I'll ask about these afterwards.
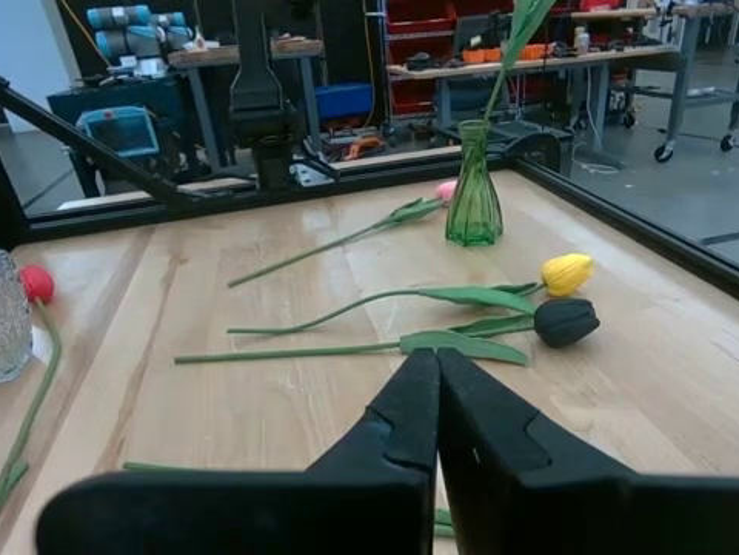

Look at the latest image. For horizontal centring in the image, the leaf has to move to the left.
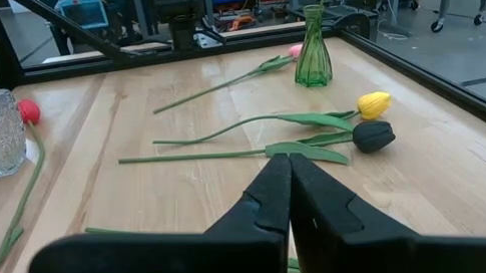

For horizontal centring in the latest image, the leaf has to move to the left.
